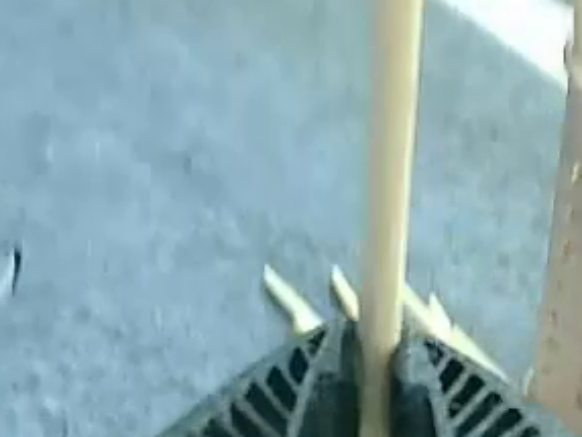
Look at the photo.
Q1. Estimate the real-world distance between the spot at pixel x=230, y=208 and the spot at pixel x=112, y=13. Report lengths in m. No need to be exact. Leave out the unit.
A1. 0.15

Q2. Determine whether the spot at pixel x=515, y=200 or the spot at pixel x=560, y=222 is closer to the camera.
A2. spot at pixel x=560, y=222

Q3. What's the range from the camera to the spot at pixel x=467, y=324, in m? No need to be exact. Leave out the unit.
A3. 0.35

Q4. How far off is the spot at pixel x=381, y=41 from whoever took this picture, in m? No need to be exact. Leave out the unit.
A4. 0.11

